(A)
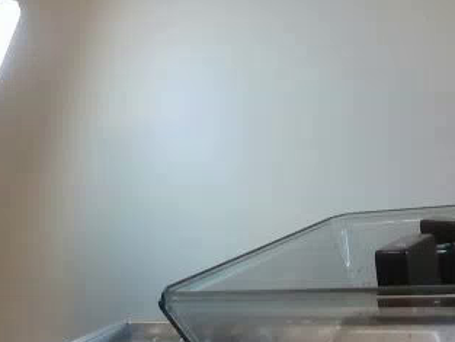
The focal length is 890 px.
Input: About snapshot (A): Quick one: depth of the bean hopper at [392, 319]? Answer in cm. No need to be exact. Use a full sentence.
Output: The bean hopper at [392, 319] has a depth from the camera of 26 centimeters.
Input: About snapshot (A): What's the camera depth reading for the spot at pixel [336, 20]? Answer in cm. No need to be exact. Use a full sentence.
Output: From the lens, the spot at pixel [336, 20] is about 115 centimeters away.
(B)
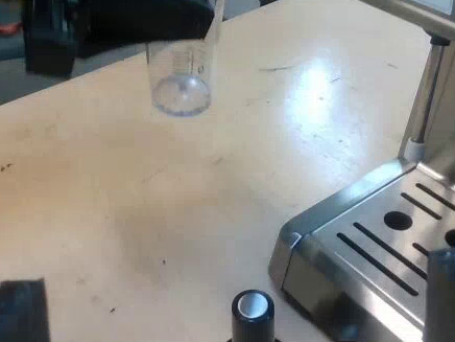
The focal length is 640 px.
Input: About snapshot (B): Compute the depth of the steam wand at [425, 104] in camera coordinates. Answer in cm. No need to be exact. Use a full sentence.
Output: Along the camera's viewing axis, the steam wand at [425, 104] is 42 centimeters out.
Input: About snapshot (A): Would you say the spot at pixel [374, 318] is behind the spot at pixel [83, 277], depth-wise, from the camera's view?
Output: Nope
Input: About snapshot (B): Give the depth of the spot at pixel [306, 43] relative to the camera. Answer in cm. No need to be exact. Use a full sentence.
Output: Along the camera's viewing axis, the spot at pixel [306, 43] is 74 centimeters out.
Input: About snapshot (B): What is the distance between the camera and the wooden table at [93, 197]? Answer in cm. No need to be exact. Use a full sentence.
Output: The wooden table at [93, 197] has a depth from the camera of 54 centimeters.
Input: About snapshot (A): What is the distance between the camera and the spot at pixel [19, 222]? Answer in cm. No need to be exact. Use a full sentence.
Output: From where the picture was taken, the spot at pixel [19, 222] is about 143 centimeters away.
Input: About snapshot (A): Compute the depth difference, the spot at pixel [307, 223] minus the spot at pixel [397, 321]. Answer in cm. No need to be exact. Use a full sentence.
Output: With the spot at pixel [397, 321] set to zero depth, the spot at pixel [307, 223] sits at 93 centimeters.
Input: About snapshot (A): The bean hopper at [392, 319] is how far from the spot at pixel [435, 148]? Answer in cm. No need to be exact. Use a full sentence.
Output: The distance of the spot at pixel [435, 148] from the bean hopper at [392, 319] is about 86 centimeters.
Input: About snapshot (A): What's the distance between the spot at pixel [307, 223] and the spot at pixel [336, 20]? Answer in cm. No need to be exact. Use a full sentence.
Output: The Euclidean distance from the spot at pixel [307, 223] to the spot at pixel [336, 20] measures 27 centimeters.
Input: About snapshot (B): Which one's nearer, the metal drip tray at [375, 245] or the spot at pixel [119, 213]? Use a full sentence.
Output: When the metal drip tray at [375, 245] and the spot at pixel [119, 213] are compared by distance to the camera, the closer is the metal drip tray at [375, 245].
